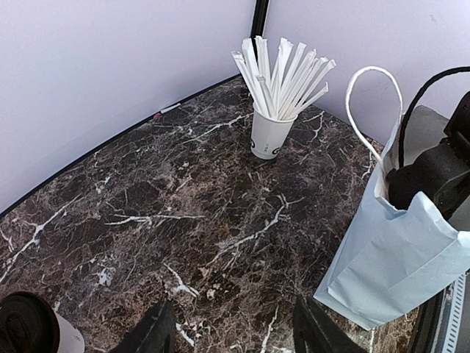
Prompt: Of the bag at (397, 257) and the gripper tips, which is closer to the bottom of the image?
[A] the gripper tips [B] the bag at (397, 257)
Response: A

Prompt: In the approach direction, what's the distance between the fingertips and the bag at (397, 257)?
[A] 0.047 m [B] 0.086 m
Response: B

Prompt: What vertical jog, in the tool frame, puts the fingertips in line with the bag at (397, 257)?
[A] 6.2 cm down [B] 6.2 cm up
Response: A

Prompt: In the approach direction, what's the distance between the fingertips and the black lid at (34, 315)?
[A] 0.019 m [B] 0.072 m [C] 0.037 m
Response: C

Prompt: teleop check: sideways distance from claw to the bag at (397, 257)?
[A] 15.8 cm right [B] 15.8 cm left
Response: A

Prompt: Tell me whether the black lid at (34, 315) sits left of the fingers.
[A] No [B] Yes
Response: B

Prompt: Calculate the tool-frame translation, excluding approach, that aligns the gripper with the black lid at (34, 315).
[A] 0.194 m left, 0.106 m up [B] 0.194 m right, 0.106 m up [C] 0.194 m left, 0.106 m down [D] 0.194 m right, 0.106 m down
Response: C

